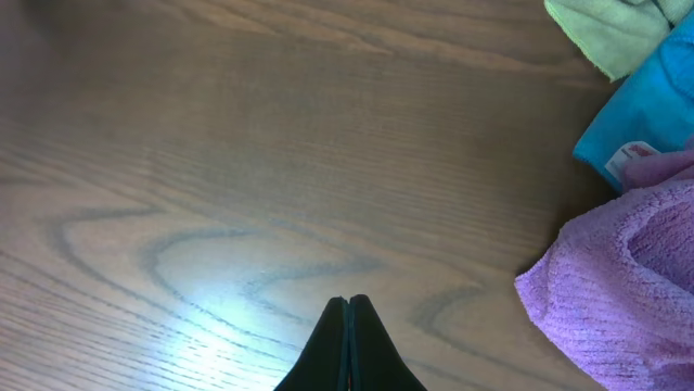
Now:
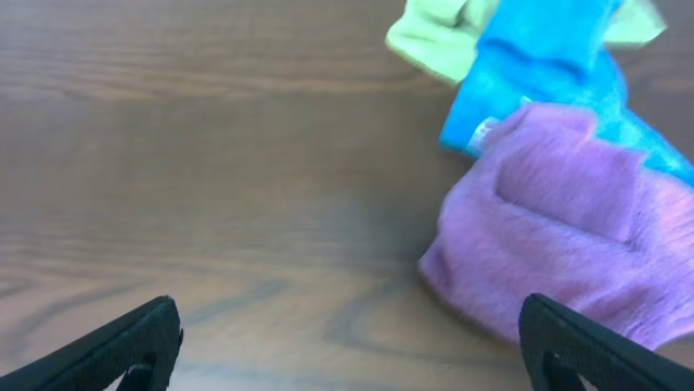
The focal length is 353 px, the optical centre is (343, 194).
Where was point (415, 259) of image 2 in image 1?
[511, 270]
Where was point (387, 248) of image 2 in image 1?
[486, 253]
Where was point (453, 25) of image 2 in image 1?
[634, 4]
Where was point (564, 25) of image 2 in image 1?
out of view
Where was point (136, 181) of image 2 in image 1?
[250, 128]
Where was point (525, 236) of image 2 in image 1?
[646, 299]
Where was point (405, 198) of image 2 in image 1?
[516, 205]
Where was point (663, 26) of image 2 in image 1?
out of view
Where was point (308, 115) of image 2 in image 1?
[432, 87]
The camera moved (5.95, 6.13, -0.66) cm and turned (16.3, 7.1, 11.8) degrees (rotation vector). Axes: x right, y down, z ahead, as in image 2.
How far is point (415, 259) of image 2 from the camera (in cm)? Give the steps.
In image 1: (511, 270)
Lens distortion: small
With the camera's turn undone = (511, 270) rotated by (-16.3, -7.1, -11.8) degrees = (495, 342)
Shift in y = 342 - 259 = 83 px
Pixels from centre = 342 - 194 = 148 px
Depth = (focal length · move down - pixels from centre · move ahead) / shift = (353 · 6.13 - 148 · (-0.66)) / 83 = (2163.89 - (-97.68)) / 83 = 2261.57 / 83 = 27.2 cm
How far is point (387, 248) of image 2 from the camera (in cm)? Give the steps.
In image 1: (486, 253)
Lens distortion: small
With the camera's turn undone = (486, 253) rotated by (-16.3, -7.1, -11.8) degrees = (466, 330)
Shift in y = 330 - 248 = 82 px
Pixels from centre = 330 - 194 = 136 px
Depth = (focal length · move down - pixels from centre · move ahead) / shift = (353 · 6.13 - 136 · (-0.66)) / 82 = (2163.89 - (-89.76)) / 82 = 2253.65 / 82 = 27.5 cm
